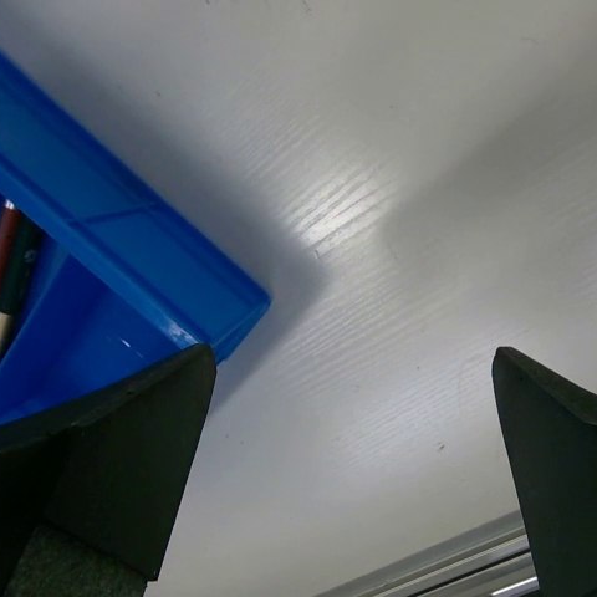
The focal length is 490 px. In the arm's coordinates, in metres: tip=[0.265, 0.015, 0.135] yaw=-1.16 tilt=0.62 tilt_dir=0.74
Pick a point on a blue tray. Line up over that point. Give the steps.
Blue tray: at (131, 286)
Going straight down, the gripper lands at: (412, 267)
Offset right in the picture: about -0.106 m
Offset up in the picture: about 0.006 m, after correcting for the viewing angle (in raw pixels, the point is below the landing spot)
Picture right, in the arm's axes = (cos(yaw), sin(yaw)) = (cos(-1.16), sin(-1.16)) = (0.399, -0.917)
Picture up, in the arm's axes = (-sin(yaw), cos(yaw)) = (0.917, 0.399)
Move = offset right * picture right + offset up * picture up = -0.106 * (0.399, -0.917) + 0.006 * (0.917, 0.399) = (-0.037, 0.100) m
New position = tip + move = (0.265, 0.015) + (-0.037, 0.100) = (0.228, 0.115) m
Distance to move = sqrt((-0.037)^2 + 0.100^2) = 0.107 m
Lined up before the move (within 0.02 m)? 0.107 >= 0.02, so no
